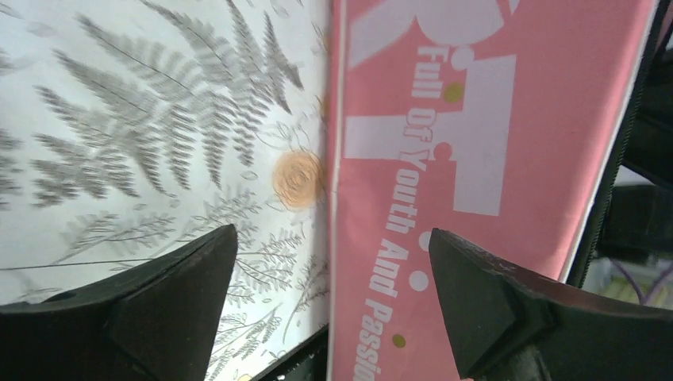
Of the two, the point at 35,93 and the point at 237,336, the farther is the point at 237,336.
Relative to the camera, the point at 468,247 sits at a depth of 0.12 m.
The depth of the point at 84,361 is 0.06 m.
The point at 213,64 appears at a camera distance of 0.19 m.
